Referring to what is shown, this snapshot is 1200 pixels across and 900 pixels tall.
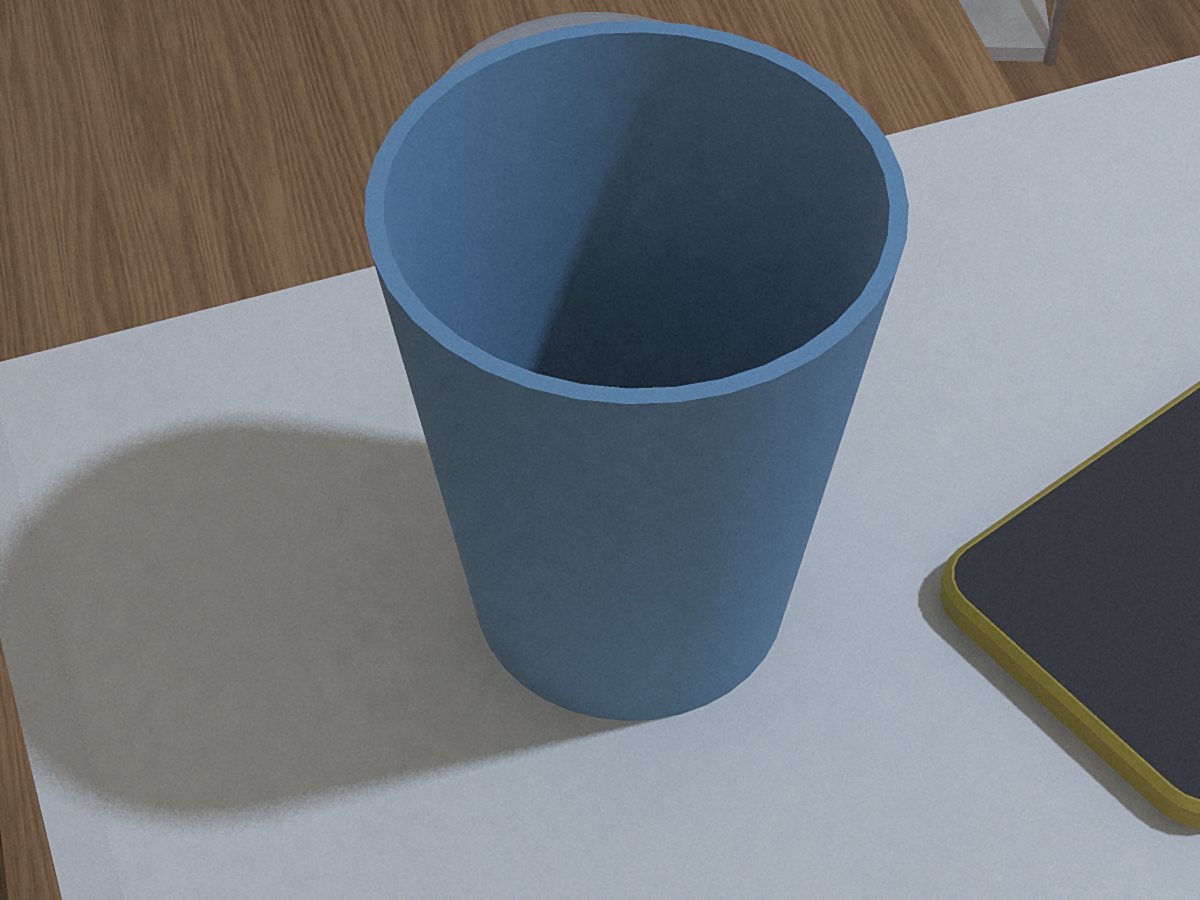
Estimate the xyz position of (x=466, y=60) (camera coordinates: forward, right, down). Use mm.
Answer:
(1245, -73, -213)

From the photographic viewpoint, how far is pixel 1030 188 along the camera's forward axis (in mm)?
514

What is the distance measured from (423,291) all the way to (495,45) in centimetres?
88.9

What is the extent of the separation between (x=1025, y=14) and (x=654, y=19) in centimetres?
102.4

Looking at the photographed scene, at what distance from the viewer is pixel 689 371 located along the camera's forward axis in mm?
436

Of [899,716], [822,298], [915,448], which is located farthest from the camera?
[915,448]

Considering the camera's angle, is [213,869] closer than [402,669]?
Yes

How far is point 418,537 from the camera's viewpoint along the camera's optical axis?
0.45 meters

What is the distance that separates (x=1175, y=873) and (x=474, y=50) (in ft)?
2.99

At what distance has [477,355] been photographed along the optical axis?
1.115ft

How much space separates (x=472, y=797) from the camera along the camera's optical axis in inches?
16.27

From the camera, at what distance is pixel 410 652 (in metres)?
0.43

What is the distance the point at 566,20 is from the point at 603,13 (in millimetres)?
21

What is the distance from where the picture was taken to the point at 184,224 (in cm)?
119.1

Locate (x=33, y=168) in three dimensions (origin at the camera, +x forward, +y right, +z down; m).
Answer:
(1.218, -0.303, -0.151)

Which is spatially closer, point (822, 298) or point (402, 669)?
point (822, 298)

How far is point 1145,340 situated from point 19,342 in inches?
30.34

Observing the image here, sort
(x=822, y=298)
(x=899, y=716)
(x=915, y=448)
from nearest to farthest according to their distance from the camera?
(x=822, y=298) < (x=899, y=716) < (x=915, y=448)

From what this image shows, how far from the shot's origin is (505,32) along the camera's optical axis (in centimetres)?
125.9

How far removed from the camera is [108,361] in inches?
18.93

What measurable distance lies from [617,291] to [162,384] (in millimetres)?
109

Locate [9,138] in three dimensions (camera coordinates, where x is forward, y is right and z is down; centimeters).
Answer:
(123.3, -32.0, -16.9)

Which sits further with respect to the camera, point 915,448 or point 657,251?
point 915,448
